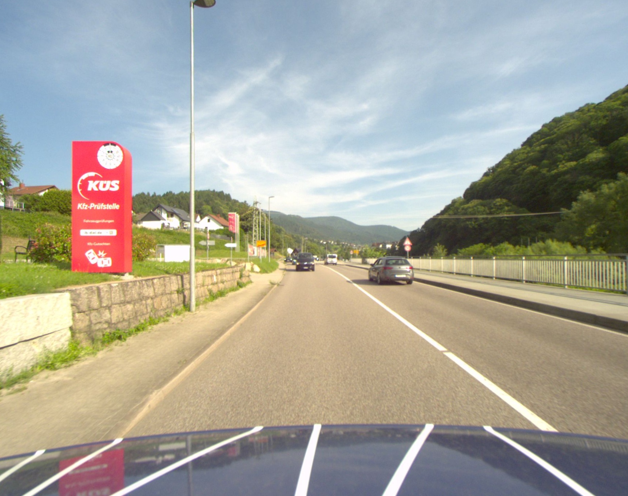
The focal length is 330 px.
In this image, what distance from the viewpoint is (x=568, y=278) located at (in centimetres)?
1128

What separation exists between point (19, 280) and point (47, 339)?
8.99 feet

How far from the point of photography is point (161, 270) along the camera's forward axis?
34.6 ft

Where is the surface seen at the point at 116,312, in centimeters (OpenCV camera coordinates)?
(-353, 117, 596)

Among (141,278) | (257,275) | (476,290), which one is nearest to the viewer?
(141,278)

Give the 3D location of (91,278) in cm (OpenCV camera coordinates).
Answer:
(-502, 70, 756)

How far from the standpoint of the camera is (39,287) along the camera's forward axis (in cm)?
553

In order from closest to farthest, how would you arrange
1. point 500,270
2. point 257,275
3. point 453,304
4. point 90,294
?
point 90,294 → point 453,304 → point 500,270 → point 257,275

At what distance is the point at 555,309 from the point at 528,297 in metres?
2.36

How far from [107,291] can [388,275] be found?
11572mm

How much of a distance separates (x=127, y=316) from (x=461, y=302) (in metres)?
9.77

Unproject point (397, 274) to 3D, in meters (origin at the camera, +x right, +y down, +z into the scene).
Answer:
(3.81, 1.21, 14.85)

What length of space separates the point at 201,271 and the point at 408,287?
9760mm

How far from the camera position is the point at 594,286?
1026cm

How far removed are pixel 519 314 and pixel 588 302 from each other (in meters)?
2.30

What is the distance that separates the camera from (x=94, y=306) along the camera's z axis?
5.41m

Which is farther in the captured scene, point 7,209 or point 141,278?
point 7,209

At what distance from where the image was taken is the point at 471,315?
881 cm

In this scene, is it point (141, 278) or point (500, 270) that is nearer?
point (141, 278)

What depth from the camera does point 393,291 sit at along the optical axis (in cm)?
1465

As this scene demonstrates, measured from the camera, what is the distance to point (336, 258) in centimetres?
5791

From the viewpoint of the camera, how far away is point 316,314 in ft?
30.9

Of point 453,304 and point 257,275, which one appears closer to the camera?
point 453,304
